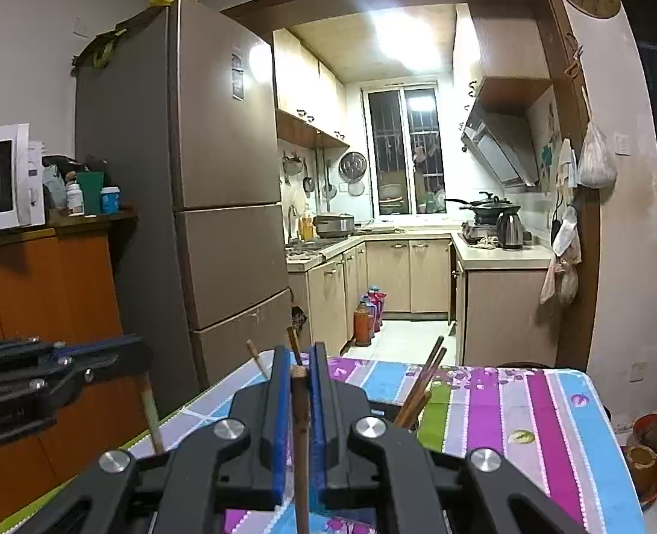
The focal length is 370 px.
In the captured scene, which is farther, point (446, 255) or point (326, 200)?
point (326, 200)

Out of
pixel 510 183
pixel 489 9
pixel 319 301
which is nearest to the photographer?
pixel 489 9

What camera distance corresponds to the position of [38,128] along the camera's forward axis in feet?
3.21

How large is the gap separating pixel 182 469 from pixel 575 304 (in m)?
1.76

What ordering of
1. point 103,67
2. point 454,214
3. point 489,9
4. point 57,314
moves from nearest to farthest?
1. point 57,314
2. point 103,67
3. point 489,9
4. point 454,214

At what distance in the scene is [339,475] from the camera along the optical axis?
0.07 meters

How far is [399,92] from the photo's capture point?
3.44 meters

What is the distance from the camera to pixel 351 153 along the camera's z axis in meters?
3.58

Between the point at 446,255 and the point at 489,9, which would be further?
the point at 446,255

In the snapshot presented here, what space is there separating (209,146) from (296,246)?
5.266 feet

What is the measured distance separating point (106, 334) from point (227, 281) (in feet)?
1.38

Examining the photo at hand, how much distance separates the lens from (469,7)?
141.2cm

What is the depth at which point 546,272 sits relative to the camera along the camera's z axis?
147.6 cm

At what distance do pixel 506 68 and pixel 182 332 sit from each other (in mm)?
1777

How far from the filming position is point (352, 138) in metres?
3.58

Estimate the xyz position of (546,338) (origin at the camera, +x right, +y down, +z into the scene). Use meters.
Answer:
(1.098, 0.353, 1.604)

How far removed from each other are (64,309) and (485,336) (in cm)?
175.3

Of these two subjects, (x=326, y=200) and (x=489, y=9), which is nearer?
(x=489, y=9)

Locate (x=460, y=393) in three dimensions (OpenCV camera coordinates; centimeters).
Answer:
(25.1, 23.7, 64.0)

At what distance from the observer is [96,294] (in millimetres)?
929

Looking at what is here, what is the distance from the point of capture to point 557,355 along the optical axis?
1.59 metres

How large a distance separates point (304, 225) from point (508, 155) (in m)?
1.76

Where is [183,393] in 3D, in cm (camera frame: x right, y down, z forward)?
(-46.7, 41.5, 109.2)
